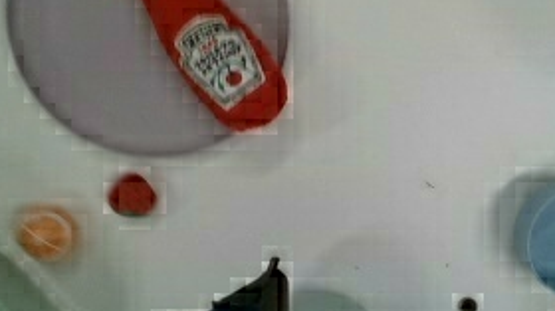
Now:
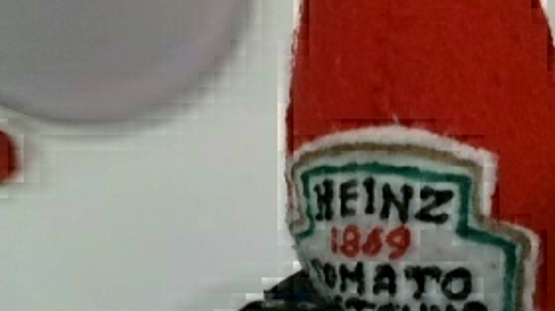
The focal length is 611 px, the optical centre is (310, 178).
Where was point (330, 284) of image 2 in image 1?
moved
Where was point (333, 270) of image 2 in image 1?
moved
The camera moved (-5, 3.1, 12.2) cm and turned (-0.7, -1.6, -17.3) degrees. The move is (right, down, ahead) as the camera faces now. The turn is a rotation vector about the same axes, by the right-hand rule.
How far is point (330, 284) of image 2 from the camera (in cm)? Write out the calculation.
Same point in image 1: it moved, so can't triangulate
Estimated depth ≈ 14.1 cm
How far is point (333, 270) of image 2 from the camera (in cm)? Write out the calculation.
Same point in image 1: it moved, so can't triangulate
Estimated depth ≈ 14.1 cm
